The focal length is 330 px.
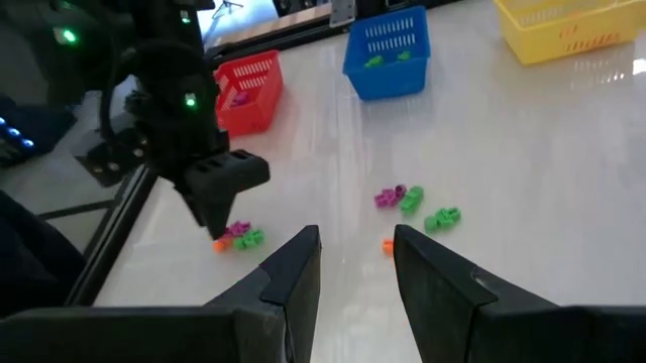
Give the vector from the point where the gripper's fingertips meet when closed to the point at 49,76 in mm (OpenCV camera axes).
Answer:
(-160, -79, 66)

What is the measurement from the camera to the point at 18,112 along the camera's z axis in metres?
2.64

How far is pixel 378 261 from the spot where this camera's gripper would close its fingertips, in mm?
209

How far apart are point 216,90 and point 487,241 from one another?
26.7cm

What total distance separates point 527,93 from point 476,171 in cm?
14.1

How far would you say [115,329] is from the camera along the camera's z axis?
36 mm

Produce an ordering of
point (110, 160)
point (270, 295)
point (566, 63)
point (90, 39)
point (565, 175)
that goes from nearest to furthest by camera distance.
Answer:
point (270, 295) < point (90, 39) < point (110, 160) < point (565, 175) < point (566, 63)

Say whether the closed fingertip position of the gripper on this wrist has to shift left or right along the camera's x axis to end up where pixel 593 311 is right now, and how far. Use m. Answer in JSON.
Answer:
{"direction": "right", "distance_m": 0.020}

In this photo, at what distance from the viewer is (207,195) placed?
243 mm

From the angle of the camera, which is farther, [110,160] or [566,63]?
[566,63]

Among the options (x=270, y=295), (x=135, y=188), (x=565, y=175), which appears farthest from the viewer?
(x=135, y=188)

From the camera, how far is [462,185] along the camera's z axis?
0.34 meters

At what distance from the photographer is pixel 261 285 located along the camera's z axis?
0.220 feet

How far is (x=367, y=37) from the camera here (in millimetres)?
533

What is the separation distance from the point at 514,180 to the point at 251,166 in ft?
0.83

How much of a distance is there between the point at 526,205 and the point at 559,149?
81 mm

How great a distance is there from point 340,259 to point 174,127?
7.47 inches

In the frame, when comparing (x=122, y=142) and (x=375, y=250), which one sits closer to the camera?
(x=122, y=142)

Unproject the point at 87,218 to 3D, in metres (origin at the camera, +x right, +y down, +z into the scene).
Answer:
(-1.460, 0.202, 1.978)

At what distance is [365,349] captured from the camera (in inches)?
10.09

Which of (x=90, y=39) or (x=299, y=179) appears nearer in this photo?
(x=90, y=39)

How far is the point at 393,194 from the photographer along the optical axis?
0.34 meters

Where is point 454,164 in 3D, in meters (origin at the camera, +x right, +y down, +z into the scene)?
(0.141, -0.023, 0.359)

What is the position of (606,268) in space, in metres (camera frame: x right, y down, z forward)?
(0.213, 0.063, 0.246)

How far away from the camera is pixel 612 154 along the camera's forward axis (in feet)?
1.01

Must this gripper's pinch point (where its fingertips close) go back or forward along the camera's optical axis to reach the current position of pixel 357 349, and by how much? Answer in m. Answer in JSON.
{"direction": "forward", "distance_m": 0.149}
